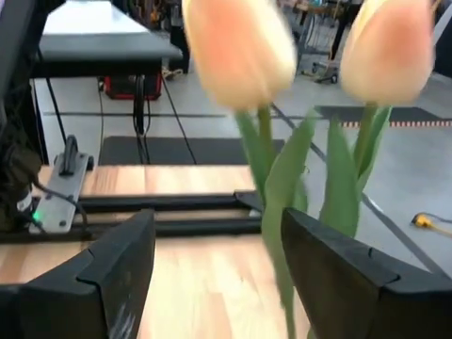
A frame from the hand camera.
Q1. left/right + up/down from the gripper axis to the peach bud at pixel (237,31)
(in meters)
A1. Right 0.003 m / up 0.063 m.

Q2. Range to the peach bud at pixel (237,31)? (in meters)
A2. Approx. 0.087 m.

